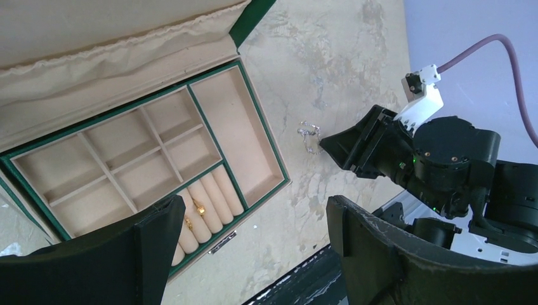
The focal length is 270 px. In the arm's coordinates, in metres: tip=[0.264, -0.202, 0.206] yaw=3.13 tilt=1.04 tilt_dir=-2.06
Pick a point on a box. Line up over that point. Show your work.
Box: at (133, 136)
Where the gripper would land: (172, 185)
Error right in the picture: about -0.034 m
Error up in the picture: about 0.045 m
Picture right, in the arm's axes = (cos(yaw), sin(yaw)) = (cos(3.13), sin(3.13)) = (-1.000, 0.012)
Picture up, in the arm's axes = (-sin(yaw), cos(yaw)) = (-0.012, -1.000)
Move = error right * picture right + error up * picture up = -0.034 * (-1.000, 0.012) + 0.045 * (-0.012, -1.000) = (0.033, -0.045) m
New position = tip + move = (0.264, -0.202) + (0.033, -0.045) = (0.297, -0.247) m
Distance to move = sqrt(0.033^2 + (-0.045)^2) = 0.056 m
Lined up to begin with (within 0.02 m)? 0.056 >= 0.02, so no
